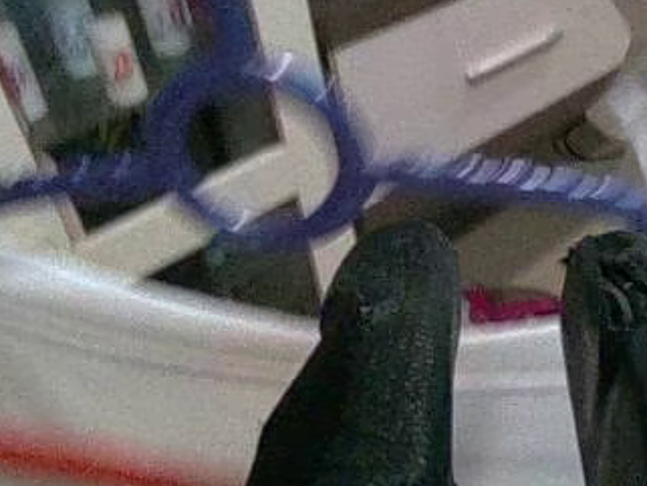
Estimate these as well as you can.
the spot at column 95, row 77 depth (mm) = 796
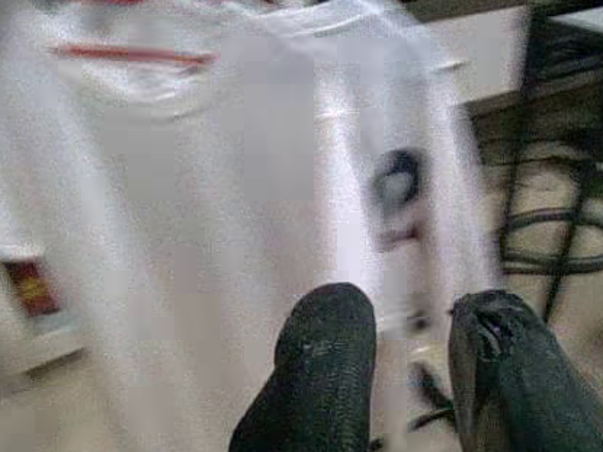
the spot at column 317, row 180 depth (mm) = 448
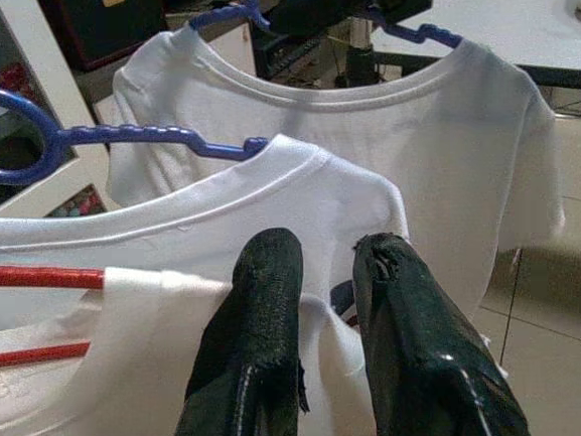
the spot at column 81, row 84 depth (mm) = 824
